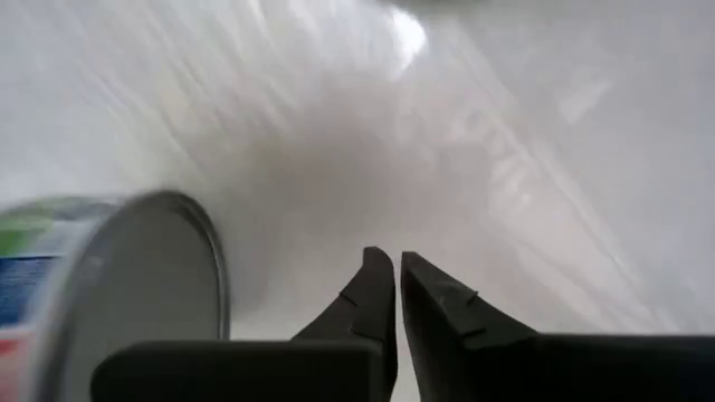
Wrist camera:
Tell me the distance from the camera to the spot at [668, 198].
14.4 cm.
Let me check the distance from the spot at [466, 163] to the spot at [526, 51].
4.4 cm.
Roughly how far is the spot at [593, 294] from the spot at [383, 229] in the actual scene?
9.6 cm.
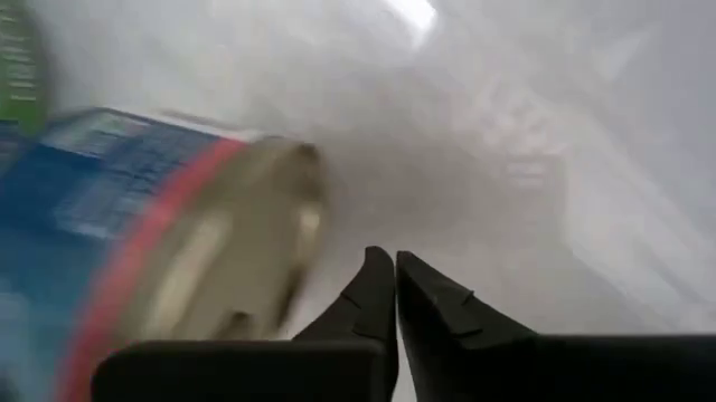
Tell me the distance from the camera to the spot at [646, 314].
12.6 cm.
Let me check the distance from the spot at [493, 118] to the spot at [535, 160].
1.9 cm.
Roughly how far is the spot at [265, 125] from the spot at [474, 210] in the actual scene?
7.7 cm.
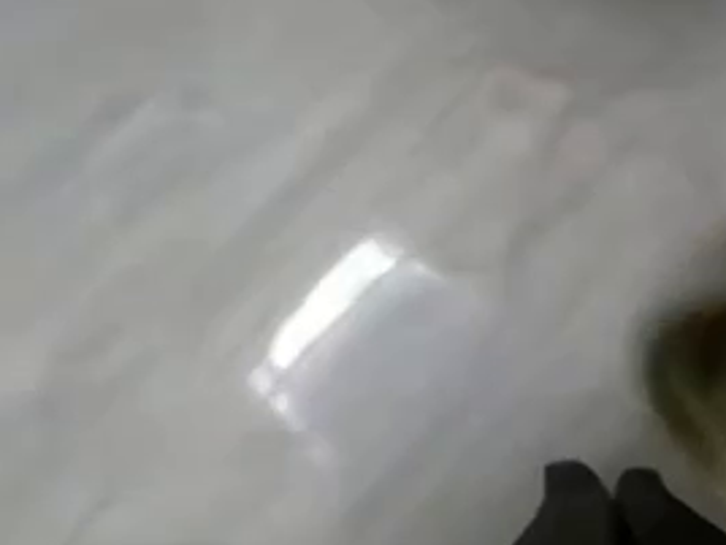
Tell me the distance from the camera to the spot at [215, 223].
12.4 cm.
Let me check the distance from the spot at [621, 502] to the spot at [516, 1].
7.4 cm.
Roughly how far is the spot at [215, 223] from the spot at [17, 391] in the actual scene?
3.3 cm.
